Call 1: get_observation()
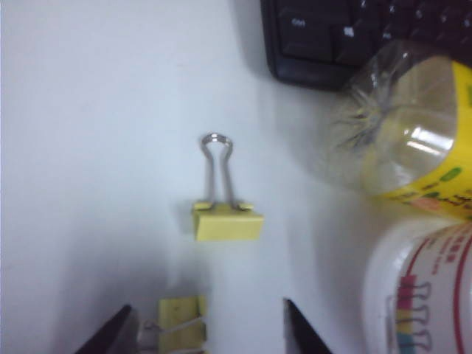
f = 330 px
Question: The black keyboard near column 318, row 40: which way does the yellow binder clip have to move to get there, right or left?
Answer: Right

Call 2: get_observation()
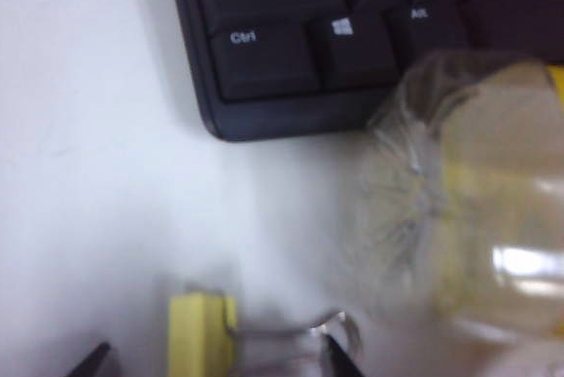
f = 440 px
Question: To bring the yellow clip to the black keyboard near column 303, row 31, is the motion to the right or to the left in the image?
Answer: Right

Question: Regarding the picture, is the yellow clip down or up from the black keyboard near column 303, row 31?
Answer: Down

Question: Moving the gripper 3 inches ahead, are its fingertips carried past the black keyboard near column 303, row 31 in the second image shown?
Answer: Yep

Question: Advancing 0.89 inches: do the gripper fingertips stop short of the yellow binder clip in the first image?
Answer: Yep

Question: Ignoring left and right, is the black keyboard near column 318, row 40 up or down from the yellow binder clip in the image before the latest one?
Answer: Up

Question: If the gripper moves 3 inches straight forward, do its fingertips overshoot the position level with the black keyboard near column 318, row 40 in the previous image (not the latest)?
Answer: Nope

